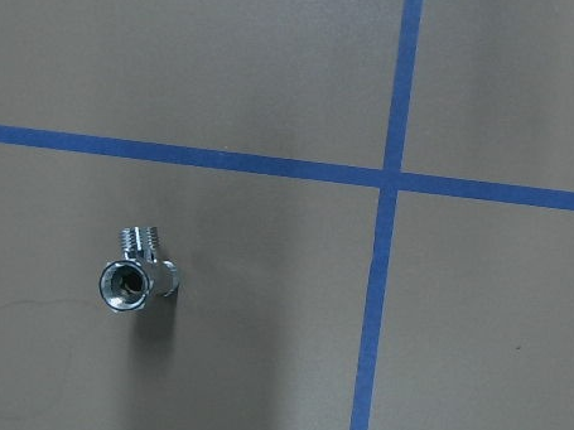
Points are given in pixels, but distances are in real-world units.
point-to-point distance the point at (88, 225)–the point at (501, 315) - 9.3 inches
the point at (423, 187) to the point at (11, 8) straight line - 9.9 inches
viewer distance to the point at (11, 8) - 13.4 inches
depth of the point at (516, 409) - 12.4 inches
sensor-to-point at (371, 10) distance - 12.7 inches
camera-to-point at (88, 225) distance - 13.2 inches
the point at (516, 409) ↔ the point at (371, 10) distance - 9.2 inches
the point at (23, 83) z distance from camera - 13.4 inches
